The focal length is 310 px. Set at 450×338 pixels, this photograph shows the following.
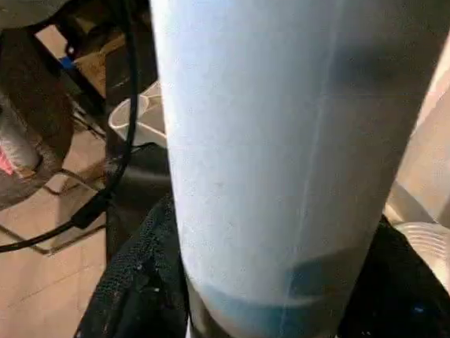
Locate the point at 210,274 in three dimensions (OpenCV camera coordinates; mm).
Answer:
(-3, 22, 64)

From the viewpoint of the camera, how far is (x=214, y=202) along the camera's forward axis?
0.179 ft

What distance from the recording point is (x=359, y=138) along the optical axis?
0.046 meters

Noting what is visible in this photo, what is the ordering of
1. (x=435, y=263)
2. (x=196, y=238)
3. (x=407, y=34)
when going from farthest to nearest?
(x=435, y=263) > (x=196, y=238) > (x=407, y=34)

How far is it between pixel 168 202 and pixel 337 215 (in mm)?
48

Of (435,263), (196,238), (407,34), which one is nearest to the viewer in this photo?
(407,34)

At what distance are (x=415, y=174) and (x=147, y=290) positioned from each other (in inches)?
9.54

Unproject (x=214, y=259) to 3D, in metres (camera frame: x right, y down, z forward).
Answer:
(-0.002, 0.018, 0.061)

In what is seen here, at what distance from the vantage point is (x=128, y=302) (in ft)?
0.200

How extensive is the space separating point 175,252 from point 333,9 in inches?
2.31

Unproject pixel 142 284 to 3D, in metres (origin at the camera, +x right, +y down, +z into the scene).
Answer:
(-0.017, 0.024, 0.064)

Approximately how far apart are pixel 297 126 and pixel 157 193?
321mm

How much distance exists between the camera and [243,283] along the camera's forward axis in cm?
6.1

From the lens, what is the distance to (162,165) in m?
0.380

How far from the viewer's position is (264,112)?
0.044 metres

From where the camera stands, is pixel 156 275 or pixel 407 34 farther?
pixel 156 275

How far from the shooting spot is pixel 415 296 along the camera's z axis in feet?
0.201

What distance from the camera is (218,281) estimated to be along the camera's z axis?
6.3 centimetres

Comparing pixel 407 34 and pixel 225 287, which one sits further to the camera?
pixel 225 287

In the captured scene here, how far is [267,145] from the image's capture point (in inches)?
1.83

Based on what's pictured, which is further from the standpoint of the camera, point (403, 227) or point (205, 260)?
point (403, 227)

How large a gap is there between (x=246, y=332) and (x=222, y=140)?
0.047 m
